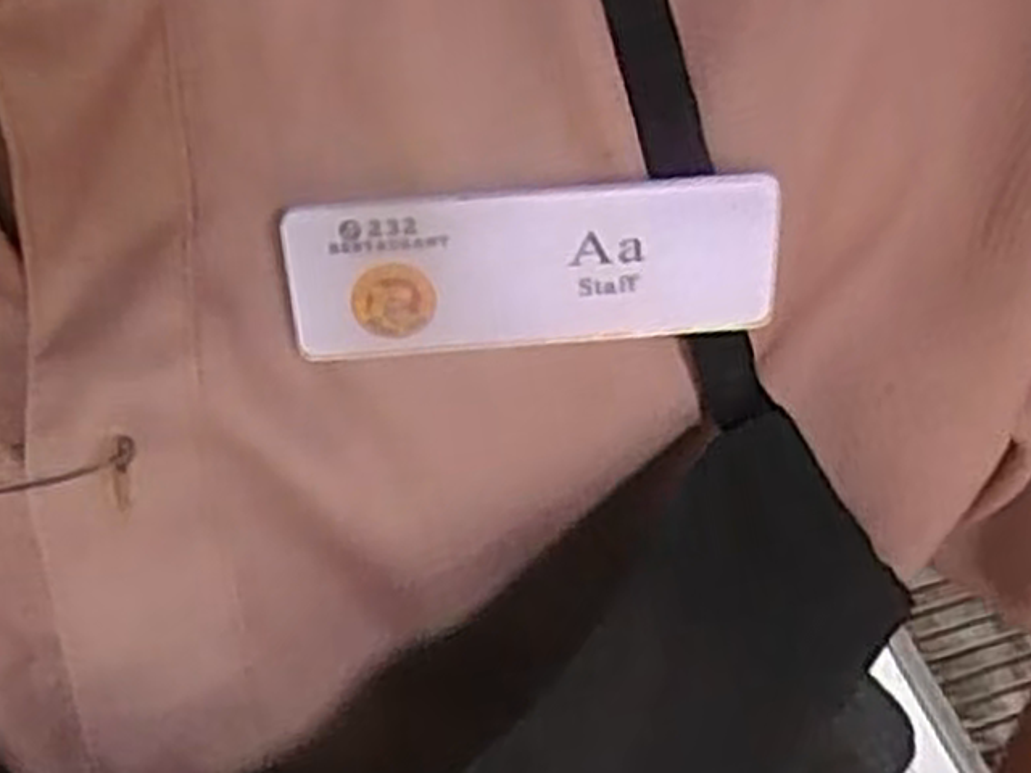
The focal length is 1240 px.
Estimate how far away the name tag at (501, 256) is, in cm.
19.3
